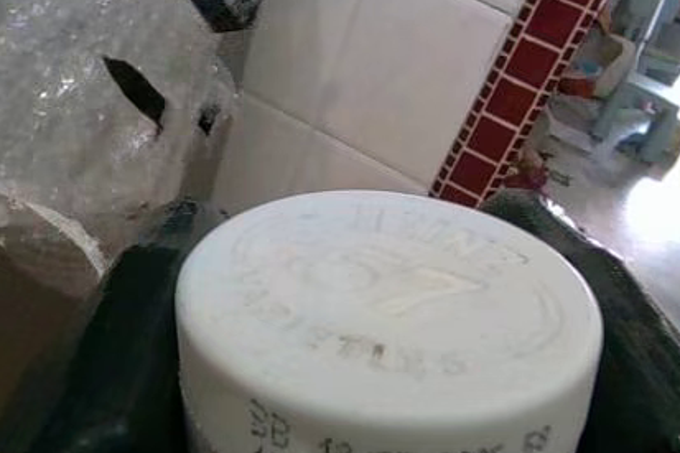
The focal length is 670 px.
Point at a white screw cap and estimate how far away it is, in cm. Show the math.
Position in the image: (387, 354)
Edge pixels: (180, 387), (593, 387)
Span in the image = 593 - 180 = 413 px
Actual span: about 3.6 cm
Distance from the camera = focal length * actual span / span in the image = 670 * 3.6 / 413 = 5.8 cm
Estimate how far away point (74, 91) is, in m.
0.337
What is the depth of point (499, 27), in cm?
74.9
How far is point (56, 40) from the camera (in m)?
0.325
